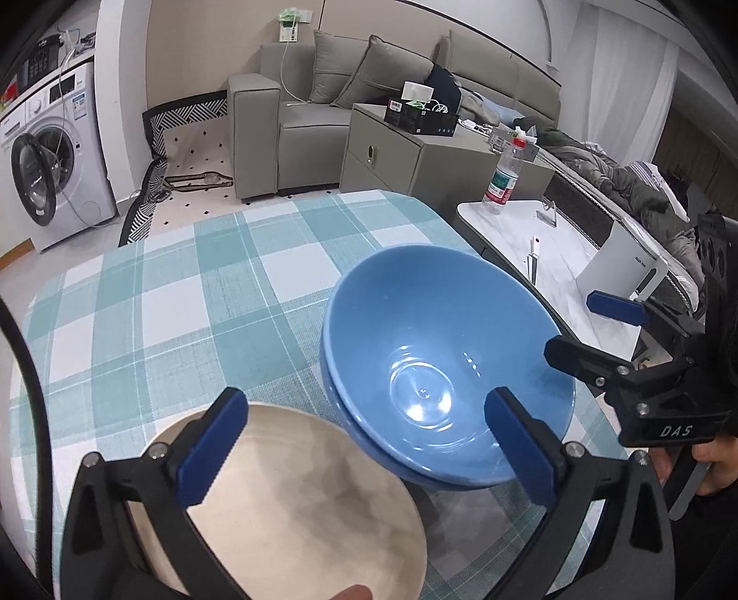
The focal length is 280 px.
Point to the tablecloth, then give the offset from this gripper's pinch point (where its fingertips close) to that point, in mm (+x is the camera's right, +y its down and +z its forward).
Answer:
[185,305], offset (-189, -36, 121)

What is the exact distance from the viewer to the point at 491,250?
602 millimetres

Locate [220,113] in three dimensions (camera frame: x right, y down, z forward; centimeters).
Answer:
(-88.9, -117.5, 124.9)

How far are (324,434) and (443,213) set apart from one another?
30.49 inches

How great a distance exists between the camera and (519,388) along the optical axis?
0.585ft

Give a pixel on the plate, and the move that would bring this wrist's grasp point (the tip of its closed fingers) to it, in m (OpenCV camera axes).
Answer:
(300,499), offset (-0.045, 0.096, 0.026)

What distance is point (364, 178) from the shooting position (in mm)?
887

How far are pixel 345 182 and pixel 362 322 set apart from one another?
97.0 centimetres

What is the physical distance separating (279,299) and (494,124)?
1584 millimetres

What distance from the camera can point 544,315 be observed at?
7.30 inches

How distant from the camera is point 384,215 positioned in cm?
41.2

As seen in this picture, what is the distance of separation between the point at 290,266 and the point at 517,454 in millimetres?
289

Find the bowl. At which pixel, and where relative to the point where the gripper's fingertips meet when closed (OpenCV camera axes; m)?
(443, 365), offset (0.061, 0.012, 0.086)

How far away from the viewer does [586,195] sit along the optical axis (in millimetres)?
1032

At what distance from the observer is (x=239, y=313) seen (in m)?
0.26

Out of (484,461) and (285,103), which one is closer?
(484,461)

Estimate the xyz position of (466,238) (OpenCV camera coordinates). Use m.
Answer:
(0.246, -0.169, 0.656)

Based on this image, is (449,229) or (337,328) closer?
(337,328)

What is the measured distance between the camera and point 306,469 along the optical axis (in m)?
0.17

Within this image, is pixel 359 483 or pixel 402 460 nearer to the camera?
pixel 402 460
